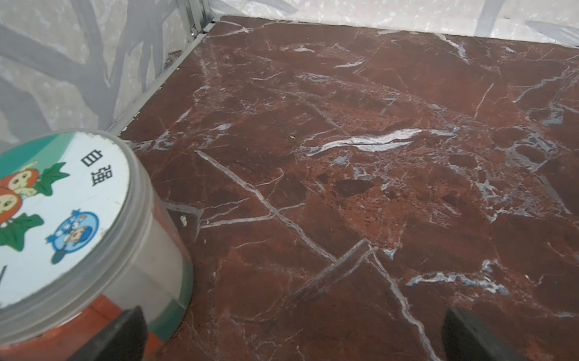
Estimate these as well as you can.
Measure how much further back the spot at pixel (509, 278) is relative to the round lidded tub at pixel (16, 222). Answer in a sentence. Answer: Depth-wise, the spot at pixel (509, 278) exceeds the round lidded tub at pixel (16, 222) by 6.6 cm.
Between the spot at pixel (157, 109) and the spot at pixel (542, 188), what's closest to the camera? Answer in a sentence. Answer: The nearer to the camera, of the spot at pixel (157, 109) and the spot at pixel (542, 188), is the spot at pixel (542, 188).
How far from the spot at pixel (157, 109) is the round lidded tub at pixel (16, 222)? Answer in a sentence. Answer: The segment joining the round lidded tub at pixel (16, 222) and the spot at pixel (157, 109) has a length of 19.2 cm.
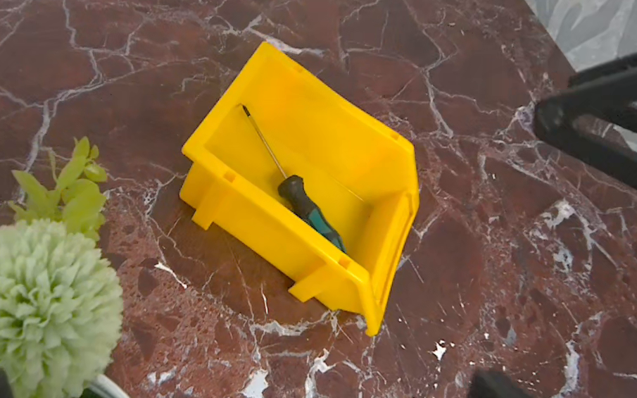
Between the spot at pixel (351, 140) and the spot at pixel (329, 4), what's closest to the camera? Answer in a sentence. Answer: The nearer to the camera, of the spot at pixel (351, 140) and the spot at pixel (329, 4), is the spot at pixel (351, 140).
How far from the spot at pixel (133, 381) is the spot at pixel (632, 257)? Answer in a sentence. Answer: The segment joining the spot at pixel (632, 257) and the spot at pixel (133, 381) has a length of 52.3 cm.
